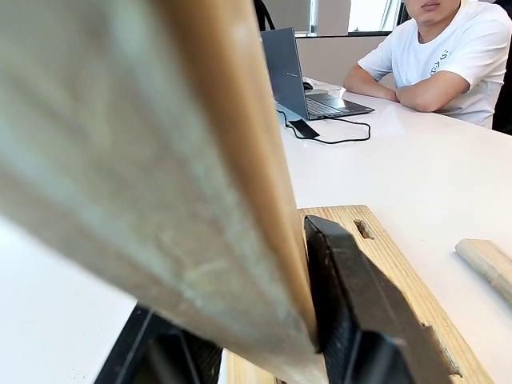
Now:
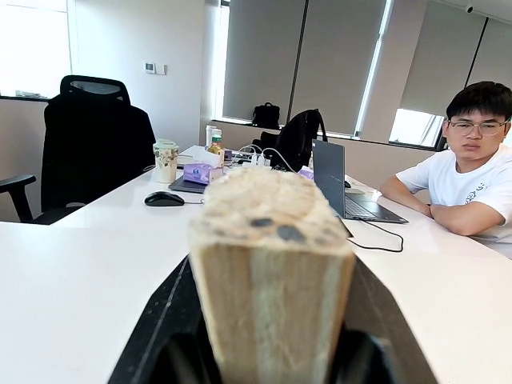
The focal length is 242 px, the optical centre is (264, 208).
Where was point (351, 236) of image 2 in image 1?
[317, 135]
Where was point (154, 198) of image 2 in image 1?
hidden
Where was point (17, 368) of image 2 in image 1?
out of view
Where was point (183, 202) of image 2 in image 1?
hidden
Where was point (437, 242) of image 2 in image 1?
[403, 122]
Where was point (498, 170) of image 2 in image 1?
[462, 30]
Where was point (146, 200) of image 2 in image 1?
hidden
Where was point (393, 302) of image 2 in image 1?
on the gripper
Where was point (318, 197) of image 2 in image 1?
moved
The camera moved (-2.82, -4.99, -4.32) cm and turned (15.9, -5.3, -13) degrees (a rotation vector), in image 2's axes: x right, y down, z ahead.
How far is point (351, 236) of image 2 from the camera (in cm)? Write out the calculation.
Same point in image 1: (317, 135)
Lens distortion: small
Corrected for the turn = (317, 135) rotated by (-15.9, 5.3, 13) degrees = (346, 219)
Parallax in y = 219 - 236 = -17 px
Pixels from centre = 219 - 208 = 11 px
Depth = (focal length * move down - pixels from centre * move ahead) / parallax = (242 * (-4.99) - 11 * (-4.32)) / (-17) = (-1207.58 - (-47.52)) / (-17) = -1160.06 / (-17) = 68.2 cm
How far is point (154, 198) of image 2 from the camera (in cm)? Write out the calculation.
Same point in image 1: hidden, so can't triangulate
Depth ≈ 68.7 cm
